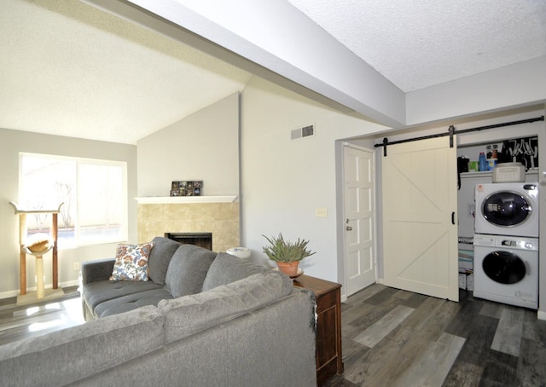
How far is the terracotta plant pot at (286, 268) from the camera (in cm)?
203.5
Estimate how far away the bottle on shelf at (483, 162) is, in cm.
360.0
